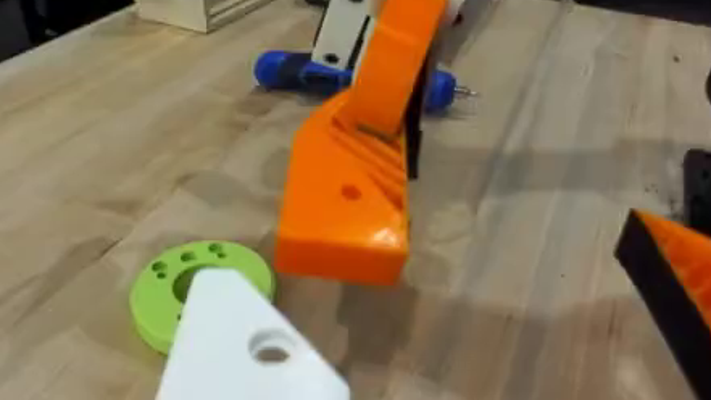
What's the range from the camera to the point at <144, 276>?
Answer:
About 37 centimeters
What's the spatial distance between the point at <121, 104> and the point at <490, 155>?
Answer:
About 36 centimeters
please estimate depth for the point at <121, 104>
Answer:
About 58 centimeters
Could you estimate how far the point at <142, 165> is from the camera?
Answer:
About 50 centimeters
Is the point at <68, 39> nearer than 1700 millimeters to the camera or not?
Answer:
Yes
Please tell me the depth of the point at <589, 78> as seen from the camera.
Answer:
About 69 centimeters
